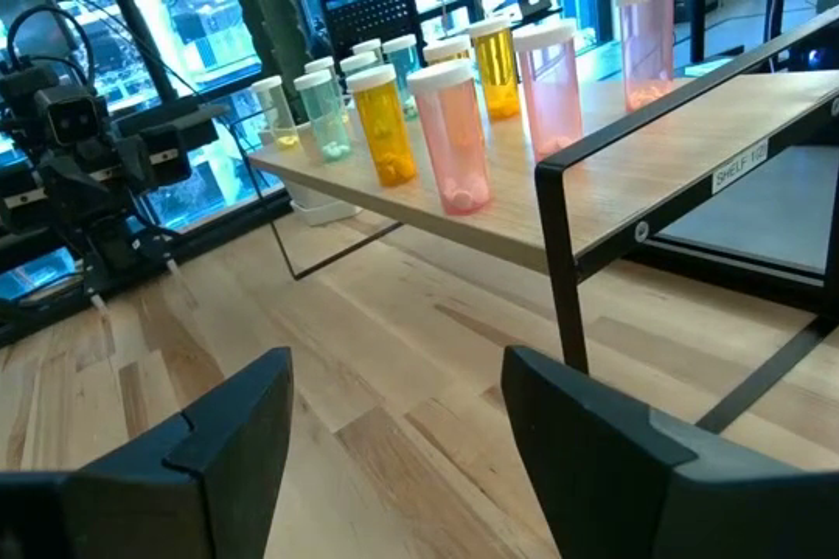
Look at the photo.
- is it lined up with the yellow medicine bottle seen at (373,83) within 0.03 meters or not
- no
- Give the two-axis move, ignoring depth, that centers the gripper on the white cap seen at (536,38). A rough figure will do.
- right 0.06 meters and up 0.08 meters
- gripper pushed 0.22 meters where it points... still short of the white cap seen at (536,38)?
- no
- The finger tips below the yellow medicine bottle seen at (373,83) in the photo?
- yes
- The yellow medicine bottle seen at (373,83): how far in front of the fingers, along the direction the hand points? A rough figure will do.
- 0.18 meters
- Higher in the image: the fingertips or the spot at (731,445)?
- the fingertips
